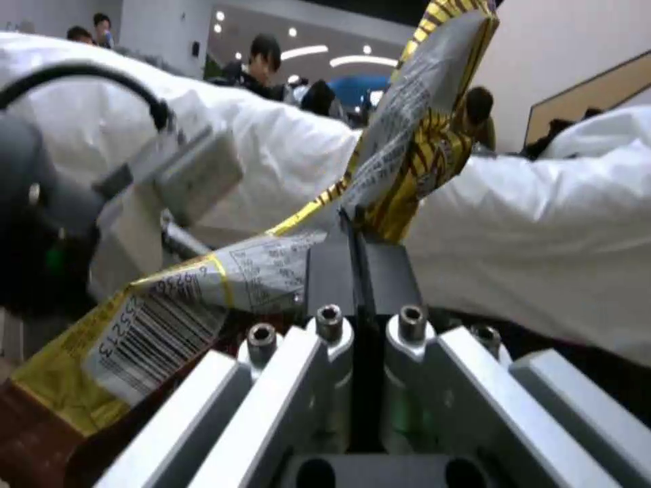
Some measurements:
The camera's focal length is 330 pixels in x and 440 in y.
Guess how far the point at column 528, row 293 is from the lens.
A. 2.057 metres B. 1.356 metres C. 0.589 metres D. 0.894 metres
C.
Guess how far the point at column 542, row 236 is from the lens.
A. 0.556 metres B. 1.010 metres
A.
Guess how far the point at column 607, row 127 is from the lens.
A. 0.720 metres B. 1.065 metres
A.
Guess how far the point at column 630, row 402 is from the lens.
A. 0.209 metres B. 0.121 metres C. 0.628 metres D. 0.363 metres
C.
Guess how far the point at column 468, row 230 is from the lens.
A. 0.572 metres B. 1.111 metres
A.
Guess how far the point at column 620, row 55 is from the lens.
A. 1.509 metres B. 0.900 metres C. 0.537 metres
A.
